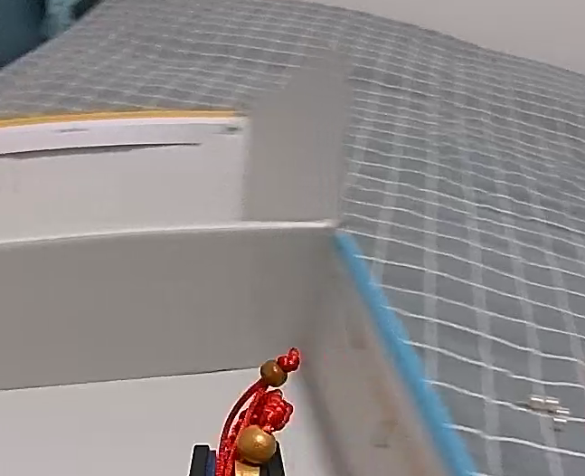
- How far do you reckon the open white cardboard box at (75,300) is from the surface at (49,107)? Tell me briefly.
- Roughly 21.4 inches.
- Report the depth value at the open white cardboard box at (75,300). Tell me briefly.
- Its depth is about 11.9 inches.
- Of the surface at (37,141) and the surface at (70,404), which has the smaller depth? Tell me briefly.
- The surface at (70,404) is closer to the camera.
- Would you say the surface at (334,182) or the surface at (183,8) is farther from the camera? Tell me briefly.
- Looks like the surface at (183,8).
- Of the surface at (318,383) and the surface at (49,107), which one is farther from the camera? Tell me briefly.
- It's the surface at (49,107).
